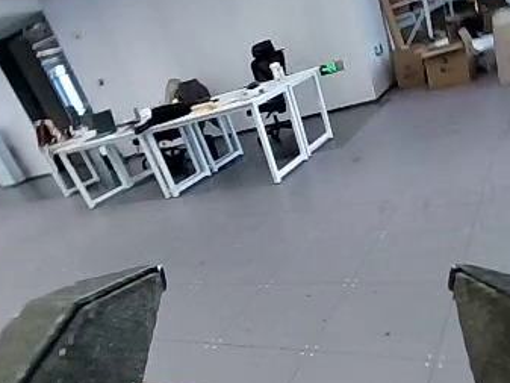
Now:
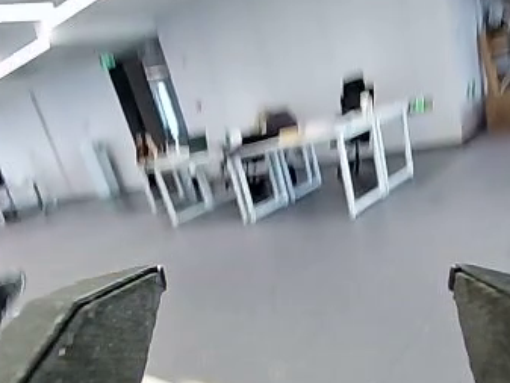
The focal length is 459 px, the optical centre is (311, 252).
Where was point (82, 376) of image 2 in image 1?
on the gripper
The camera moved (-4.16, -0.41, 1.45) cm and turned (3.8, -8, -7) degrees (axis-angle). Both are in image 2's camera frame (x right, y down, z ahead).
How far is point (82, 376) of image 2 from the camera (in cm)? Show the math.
Same point in image 1: it moves with the camera, so can't triangulate
Depth by eye ≈ 6.8 cm
